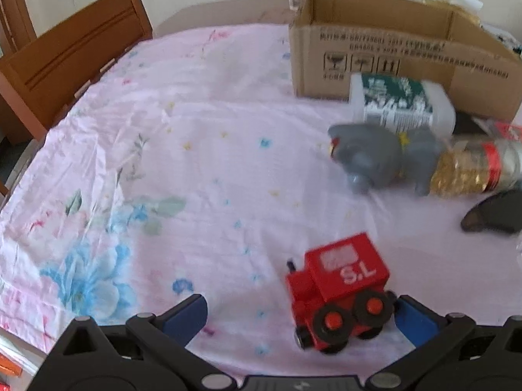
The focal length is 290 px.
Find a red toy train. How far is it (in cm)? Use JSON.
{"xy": [339, 299], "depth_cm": 12.3}
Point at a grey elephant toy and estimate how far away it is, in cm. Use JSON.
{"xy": [372, 154], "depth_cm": 16.3}
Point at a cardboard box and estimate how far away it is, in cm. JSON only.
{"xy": [342, 32], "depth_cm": 19.5}
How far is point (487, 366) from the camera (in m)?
0.06
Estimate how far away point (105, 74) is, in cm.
32.2
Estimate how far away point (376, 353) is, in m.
0.14
